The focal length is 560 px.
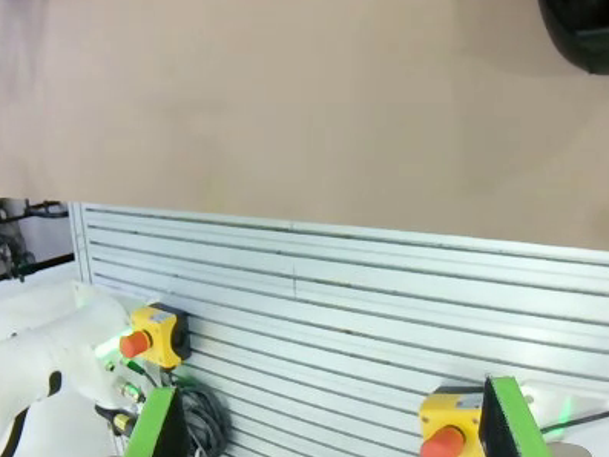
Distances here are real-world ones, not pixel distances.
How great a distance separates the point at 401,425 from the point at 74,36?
2.117ft

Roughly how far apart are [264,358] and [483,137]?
19.52 inches

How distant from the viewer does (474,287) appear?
0.561 meters

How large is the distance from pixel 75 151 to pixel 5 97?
23.6 cm

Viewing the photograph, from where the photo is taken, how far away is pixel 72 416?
1052mm

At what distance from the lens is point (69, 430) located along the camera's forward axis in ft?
3.404

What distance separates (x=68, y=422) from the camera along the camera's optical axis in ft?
3.410

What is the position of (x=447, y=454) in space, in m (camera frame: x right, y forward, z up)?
(0.141, 0.514, -0.226)

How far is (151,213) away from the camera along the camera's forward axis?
2.794 ft

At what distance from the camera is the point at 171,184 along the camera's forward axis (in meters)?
0.594

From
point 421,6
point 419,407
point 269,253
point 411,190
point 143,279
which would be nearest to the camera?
point 421,6

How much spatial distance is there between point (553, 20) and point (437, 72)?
128 mm

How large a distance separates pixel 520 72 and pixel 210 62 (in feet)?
0.973

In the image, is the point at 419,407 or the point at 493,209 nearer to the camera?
the point at 493,209

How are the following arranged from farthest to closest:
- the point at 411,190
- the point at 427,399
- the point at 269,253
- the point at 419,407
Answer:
1. the point at 269,253
2. the point at 419,407
3. the point at 427,399
4. the point at 411,190

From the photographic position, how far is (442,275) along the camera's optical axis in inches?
22.89

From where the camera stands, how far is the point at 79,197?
711 mm

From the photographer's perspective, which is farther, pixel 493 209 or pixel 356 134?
pixel 356 134

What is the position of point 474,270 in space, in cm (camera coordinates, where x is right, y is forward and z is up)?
(17.6, 55.7, -4.3)

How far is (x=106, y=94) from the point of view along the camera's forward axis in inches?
24.79

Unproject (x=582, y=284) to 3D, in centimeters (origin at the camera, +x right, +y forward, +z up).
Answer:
(26.8, 49.2, -5.4)

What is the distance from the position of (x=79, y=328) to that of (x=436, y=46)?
28.91 inches

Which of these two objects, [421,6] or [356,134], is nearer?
[421,6]
